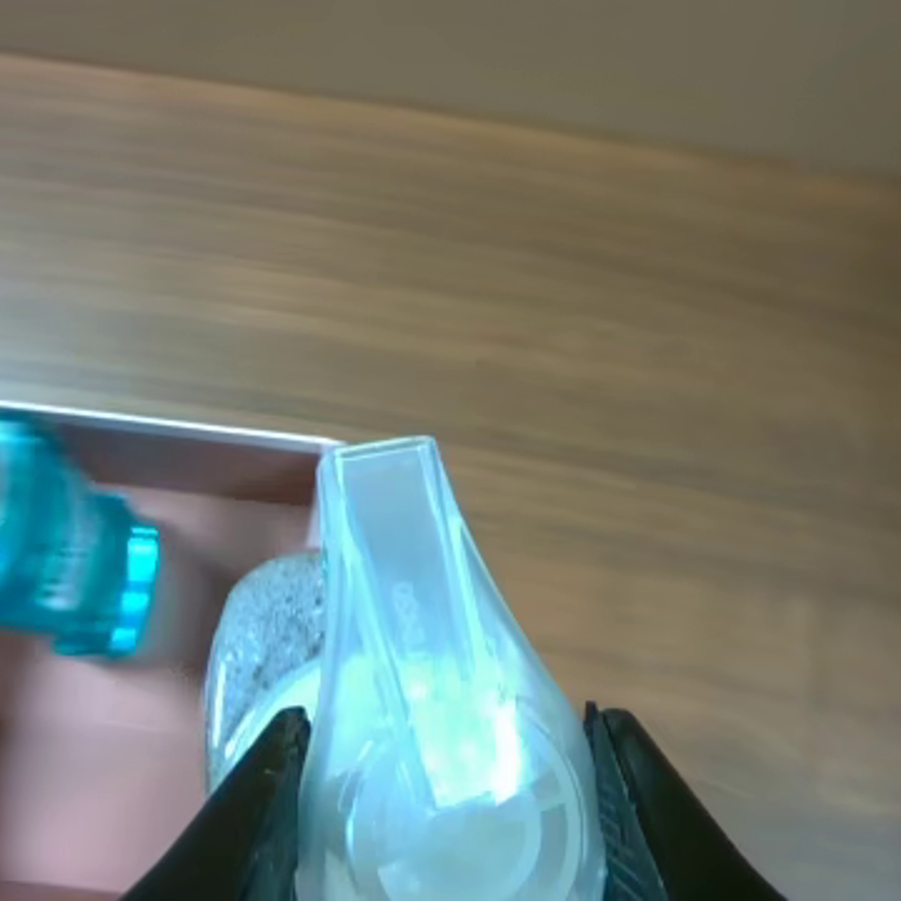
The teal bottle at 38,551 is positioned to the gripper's left.
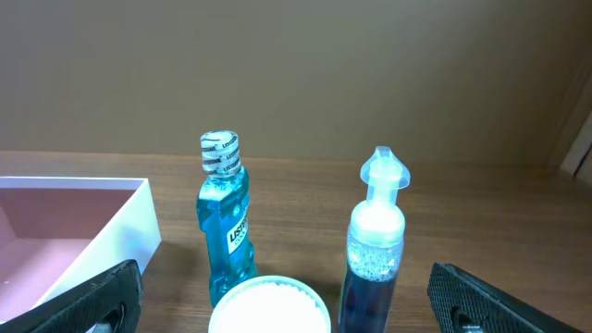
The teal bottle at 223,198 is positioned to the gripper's left.
